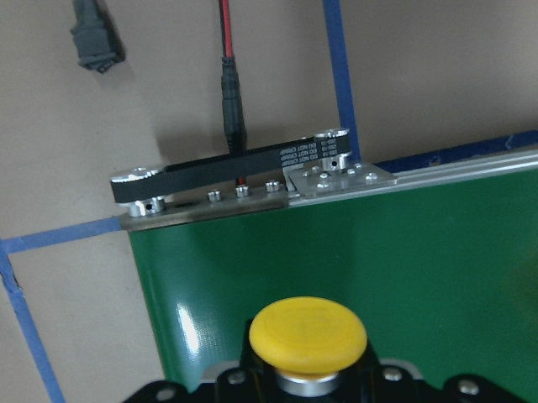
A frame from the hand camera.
distance from camera to the yellow button (cm):
13.0
fingers-to-yellow button vertical offset, gripper frame (cm; count down as positive):
-1.7
